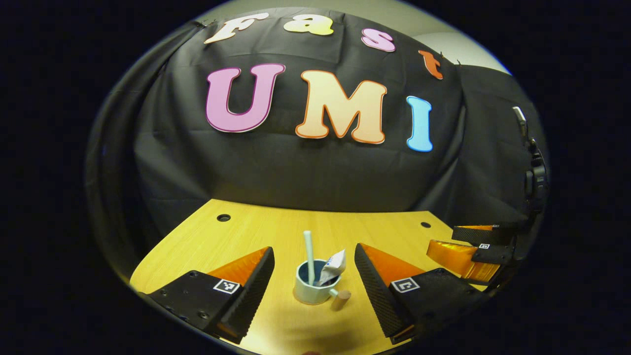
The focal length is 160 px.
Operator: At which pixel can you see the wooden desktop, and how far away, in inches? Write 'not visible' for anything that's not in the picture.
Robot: [256, 236], 17 in
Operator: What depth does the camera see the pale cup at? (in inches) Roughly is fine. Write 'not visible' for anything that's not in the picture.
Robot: Roughly 8 in from the viewpoint.
